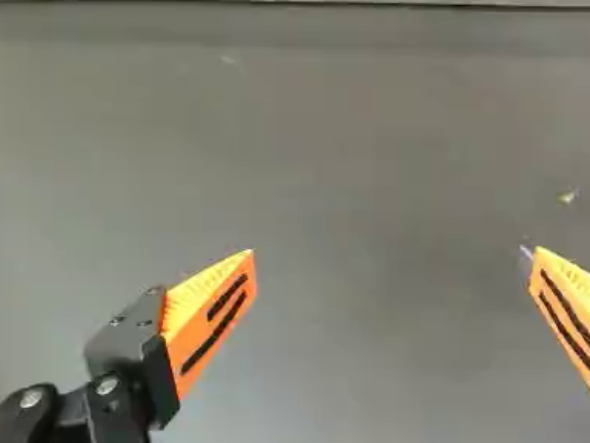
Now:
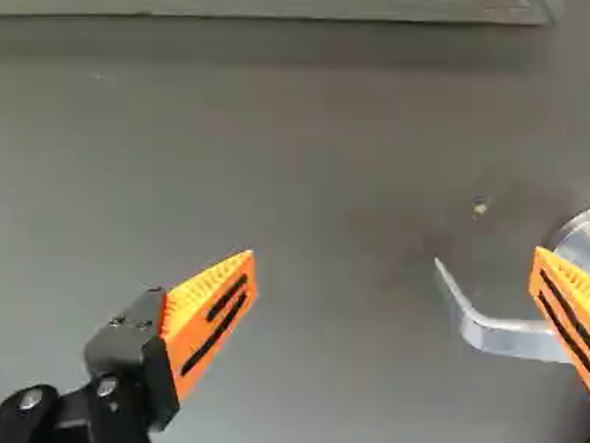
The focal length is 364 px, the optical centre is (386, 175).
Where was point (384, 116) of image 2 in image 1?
[482, 98]
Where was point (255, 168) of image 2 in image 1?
[349, 148]
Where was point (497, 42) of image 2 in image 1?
out of view
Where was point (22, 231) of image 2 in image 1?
[113, 206]
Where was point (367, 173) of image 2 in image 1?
[458, 156]
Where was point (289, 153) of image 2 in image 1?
[384, 133]
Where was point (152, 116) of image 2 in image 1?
[261, 94]
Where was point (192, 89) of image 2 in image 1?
[303, 69]
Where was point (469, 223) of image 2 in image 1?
[555, 213]
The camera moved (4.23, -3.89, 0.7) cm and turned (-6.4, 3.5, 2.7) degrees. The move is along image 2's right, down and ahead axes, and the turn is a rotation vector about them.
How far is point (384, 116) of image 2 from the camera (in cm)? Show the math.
Same point in image 1: (482, 98)
Lens distortion: small
Without the rotation = (482, 98) rotated by (6.4, -3.5, -2.7) degrees = (456, 52)
Disparity in x = 456 - 384 = 72 px
Pixels from centre = 456 - 386 = 70 px
Depth = (focal length * move right - pixels from centre * move ahead) / disparity = (364 * 4.23 - 70 * 0.7) / 72 = (1539.72 - 49) / 72 = 1490.72 / 72 = 20.7 cm
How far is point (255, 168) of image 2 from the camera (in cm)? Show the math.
Same point in image 1: (349, 148)
Lens distortion: small
Without the rotation = (349, 148) rotated by (6.4, -3.5, -2.7) degrees = (323, 109)
Disparity in x = 323 - 255 = 68 px
Pixels from centre = 323 - 386 = -63 px
Depth = (focal length * move right - pixels from centre * move ahead) / disparity = (364 * 4.23 - (-63) * 0.7) / 68 = (1539.72 - (-44.1)) / 68 = 1583.82 / 68 = 23.3 cm
